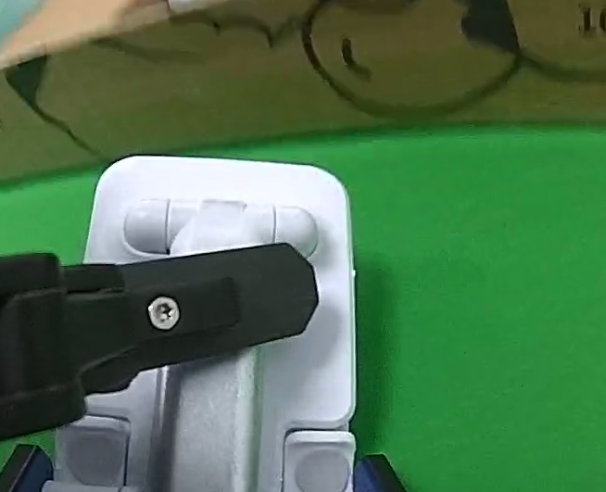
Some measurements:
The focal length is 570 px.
Which is the more faraway one, the stand near (210, 468) or the surface at (177, 119)?
Answer:
The surface at (177, 119)
Which is the more faraway one, the surface at (183, 81) or the surface at (362, 3)?
Answer:
The surface at (183, 81)
Which is the more faraway one, the surface at (443, 372) or the surface at (543, 72)?
Answer:
The surface at (543, 72)
Can you tell how far the surface at (153, 461) is from the camera?
Answer:
9.9 centimeters
How far is the surface at (183, 283) from me, looking through this camera?
Answer:
8.7 centimeters
